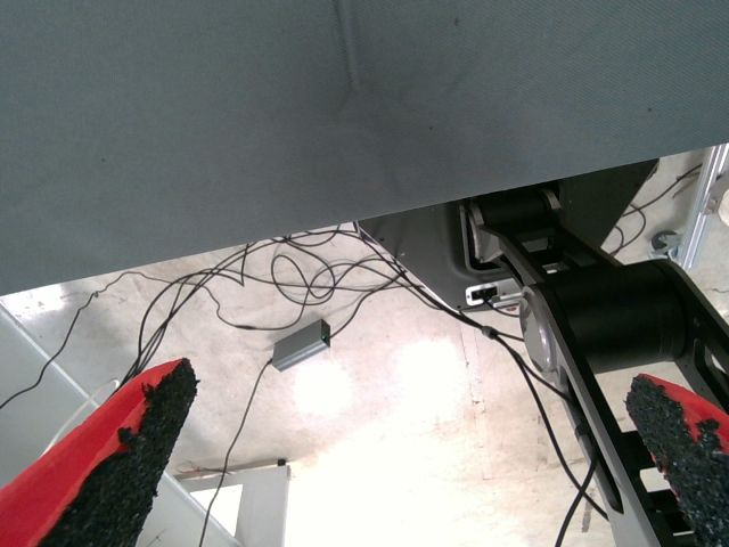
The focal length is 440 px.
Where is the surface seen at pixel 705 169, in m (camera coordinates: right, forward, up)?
(0.817, 1.074, 0.267)

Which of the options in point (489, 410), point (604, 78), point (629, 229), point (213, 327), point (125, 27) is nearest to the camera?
point (125, 27)

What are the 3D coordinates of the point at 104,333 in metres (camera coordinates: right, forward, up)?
(-0.825, 1.351, -0.170)

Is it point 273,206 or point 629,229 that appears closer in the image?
point 273,206

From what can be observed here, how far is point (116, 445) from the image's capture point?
68mm

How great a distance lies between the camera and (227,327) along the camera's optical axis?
1.33 m

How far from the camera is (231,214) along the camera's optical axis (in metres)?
0.23

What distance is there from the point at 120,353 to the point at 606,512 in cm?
142.8

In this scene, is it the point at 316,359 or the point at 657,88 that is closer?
the point at 657,88

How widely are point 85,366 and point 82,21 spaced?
61.30 inches

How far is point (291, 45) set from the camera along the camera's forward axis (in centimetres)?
18.1

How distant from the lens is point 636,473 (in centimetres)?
34.9

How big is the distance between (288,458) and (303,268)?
0.91 metres

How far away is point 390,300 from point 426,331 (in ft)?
0.55

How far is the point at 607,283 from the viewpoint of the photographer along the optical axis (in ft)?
1.64

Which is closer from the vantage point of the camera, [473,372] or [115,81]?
[115,81]

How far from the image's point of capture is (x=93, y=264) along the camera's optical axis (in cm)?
24.0

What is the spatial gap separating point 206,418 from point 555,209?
1.38 m

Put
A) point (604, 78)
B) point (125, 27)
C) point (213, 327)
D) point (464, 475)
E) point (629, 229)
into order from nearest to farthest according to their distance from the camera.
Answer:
point (125, 27)
point (604, 78)
point (629, 229)
point (213, 327)
point (464, 475)

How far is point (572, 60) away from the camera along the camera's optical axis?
0.19 m

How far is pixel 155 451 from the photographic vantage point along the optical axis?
7.7cm

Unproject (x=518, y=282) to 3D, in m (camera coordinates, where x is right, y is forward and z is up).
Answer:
(0.232, 0.703, -0.006)

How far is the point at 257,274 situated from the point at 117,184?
3.381ft
